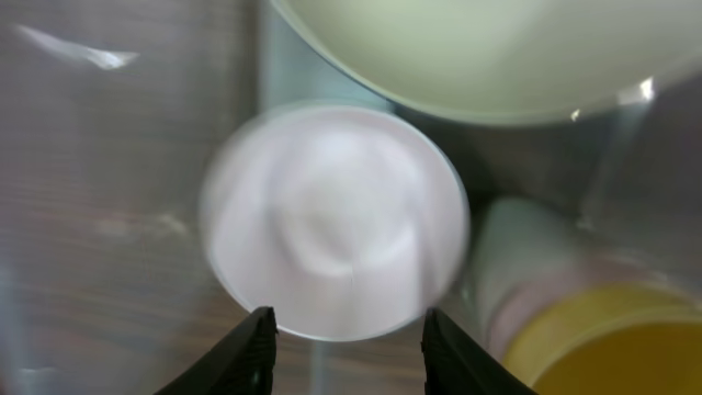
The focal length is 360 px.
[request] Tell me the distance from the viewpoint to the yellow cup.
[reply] 10.8 cm
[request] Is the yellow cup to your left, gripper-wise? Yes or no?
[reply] no
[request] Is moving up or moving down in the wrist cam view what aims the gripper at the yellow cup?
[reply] down
